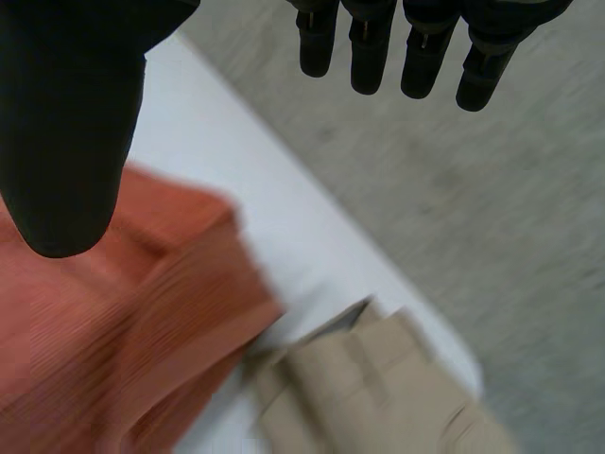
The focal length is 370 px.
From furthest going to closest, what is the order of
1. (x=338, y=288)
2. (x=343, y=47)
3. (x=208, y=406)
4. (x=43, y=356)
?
(x=343, y=47) > (x=338, y=288) > (x=208, y=406) > (x=43, y=356)

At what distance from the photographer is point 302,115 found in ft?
2.067

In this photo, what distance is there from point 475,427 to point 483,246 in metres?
0.315

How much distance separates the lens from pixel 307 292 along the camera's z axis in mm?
399

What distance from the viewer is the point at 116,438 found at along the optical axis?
0.573 ft

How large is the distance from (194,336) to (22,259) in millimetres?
104

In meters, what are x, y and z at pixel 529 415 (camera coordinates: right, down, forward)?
(0.378, 0.314, 0.604)

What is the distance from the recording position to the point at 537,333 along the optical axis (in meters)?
0.567

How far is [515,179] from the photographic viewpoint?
0.527 m

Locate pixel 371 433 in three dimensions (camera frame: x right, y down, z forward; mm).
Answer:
(42, 120, 212)

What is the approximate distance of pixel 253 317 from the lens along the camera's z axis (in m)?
0.249

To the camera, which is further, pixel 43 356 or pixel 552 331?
pixel 552 331

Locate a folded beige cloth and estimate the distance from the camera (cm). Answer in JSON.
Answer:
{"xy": [378, 388], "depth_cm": 23.5}

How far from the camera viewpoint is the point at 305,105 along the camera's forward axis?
24.52 inches

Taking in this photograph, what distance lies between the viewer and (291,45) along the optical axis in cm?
60.7

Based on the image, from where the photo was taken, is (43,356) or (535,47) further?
(535,47)

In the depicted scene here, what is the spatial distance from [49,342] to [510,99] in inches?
22.47

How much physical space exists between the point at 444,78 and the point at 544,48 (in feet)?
0.399
